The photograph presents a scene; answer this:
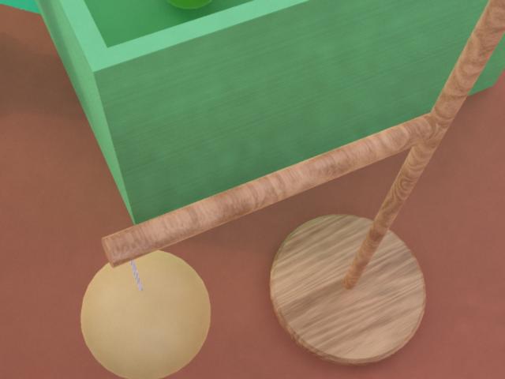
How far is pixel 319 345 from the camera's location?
487 millimetres

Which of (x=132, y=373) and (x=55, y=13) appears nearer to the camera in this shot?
(x=132, y=373)

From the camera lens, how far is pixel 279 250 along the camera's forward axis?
52.6 centimetres

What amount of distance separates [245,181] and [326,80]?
131 mm

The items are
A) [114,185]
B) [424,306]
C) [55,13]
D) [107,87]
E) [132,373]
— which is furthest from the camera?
[114,185]

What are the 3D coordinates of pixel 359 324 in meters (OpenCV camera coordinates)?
(0.088, 0.111, 0.497)

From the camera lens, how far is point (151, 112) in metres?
0.406

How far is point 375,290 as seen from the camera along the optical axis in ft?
1.678

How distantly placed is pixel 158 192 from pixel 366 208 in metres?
0.196

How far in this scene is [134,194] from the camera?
0.485 meters

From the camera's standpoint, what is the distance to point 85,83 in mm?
436

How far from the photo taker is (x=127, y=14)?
66.0cm

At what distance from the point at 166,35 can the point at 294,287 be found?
9.57 inches

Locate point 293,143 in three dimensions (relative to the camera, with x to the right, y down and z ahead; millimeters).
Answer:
(36, -41, 539)

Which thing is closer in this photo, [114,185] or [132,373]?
[132,373]

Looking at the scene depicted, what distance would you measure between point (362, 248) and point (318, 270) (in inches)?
3.26

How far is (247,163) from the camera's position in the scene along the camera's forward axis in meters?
0.531
